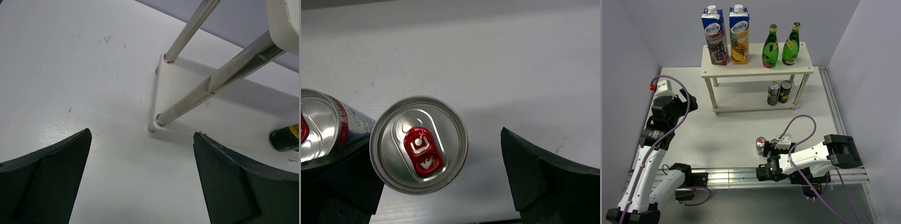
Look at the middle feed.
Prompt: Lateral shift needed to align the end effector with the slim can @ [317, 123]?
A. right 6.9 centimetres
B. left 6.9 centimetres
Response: B

